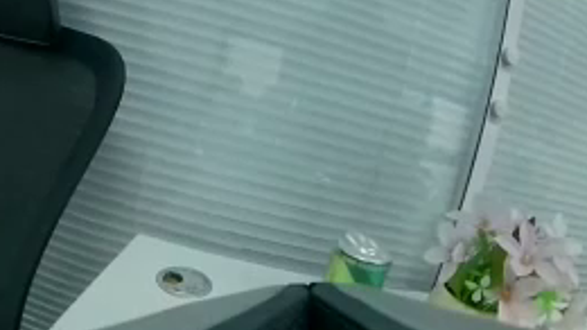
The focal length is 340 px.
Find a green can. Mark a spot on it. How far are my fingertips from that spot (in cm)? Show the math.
Where the fingertips would meet: at (337, 280), depth ≈ 11.0 cm
Green can: at (360, 263), depth ≈ 32.1 cm
Ahead = object depth - fingertip depth = 32.1 - 11.0 = 21.1 cm
Right of the fingertips ≈ 3.8 cm
Down from the fingertips ≈ 8.4 cm
Distance = sqrt(ahead^2 + right^2 + down^2) = sqrt(21.1^2 + 3.8^2 + 8.4^2) = 23.0 cm
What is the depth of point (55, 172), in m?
0.334
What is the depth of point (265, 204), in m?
0.531
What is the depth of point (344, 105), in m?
0.537
